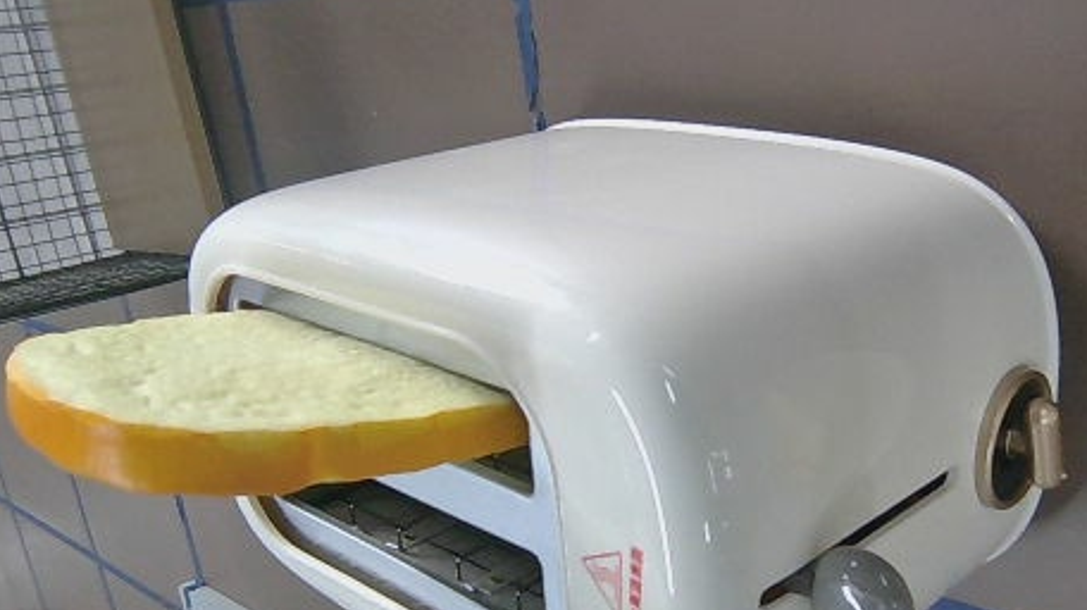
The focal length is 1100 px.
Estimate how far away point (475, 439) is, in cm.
25.2
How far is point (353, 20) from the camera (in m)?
0.514
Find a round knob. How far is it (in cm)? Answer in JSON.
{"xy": [859, 594], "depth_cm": 22.2}
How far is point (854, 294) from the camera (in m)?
0.255
